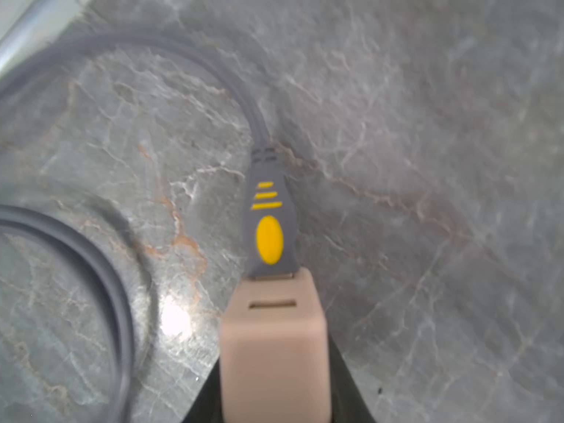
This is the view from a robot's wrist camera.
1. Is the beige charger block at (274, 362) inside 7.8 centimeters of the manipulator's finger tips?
Yes.
